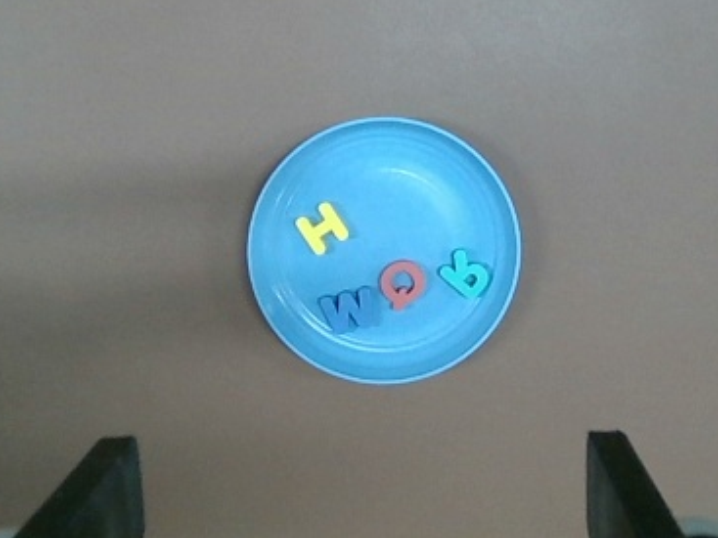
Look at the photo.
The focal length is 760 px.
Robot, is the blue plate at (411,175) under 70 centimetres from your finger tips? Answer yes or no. yes
